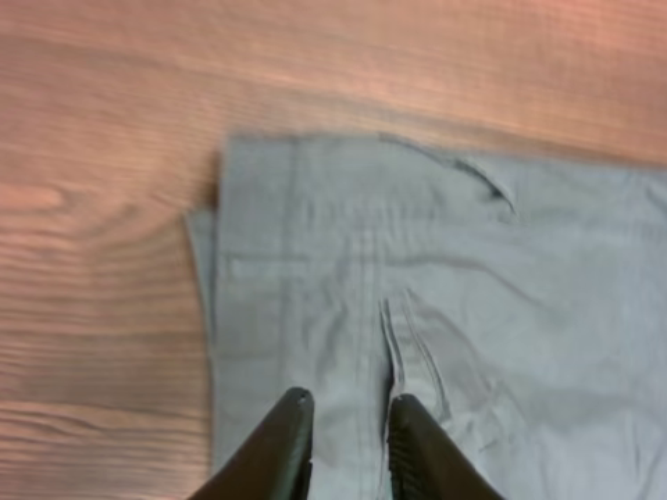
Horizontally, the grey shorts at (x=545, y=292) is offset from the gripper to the right.
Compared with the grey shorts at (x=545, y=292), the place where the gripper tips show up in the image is lower.
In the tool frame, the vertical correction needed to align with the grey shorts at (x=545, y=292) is 98 millimetres down.
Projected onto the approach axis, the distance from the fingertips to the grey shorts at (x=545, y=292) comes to 209 millimetres.
